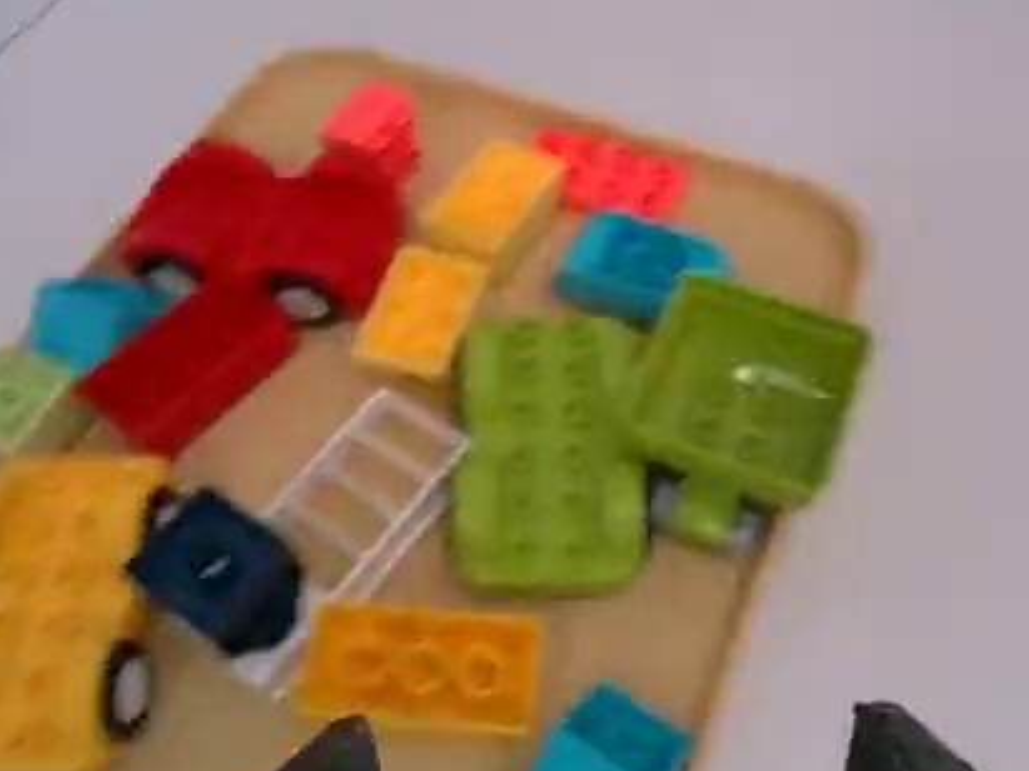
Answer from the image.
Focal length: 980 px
If a card slides sideways across the lens and the red block at (166,386) is still visible after the pale green block at (8,404) is hidden, which side did the card come from, left or right?
left
Which way, right or left, should the view swing so the shot moves off the red block at (166,386) and onto the pale green block at (8,404)?
left
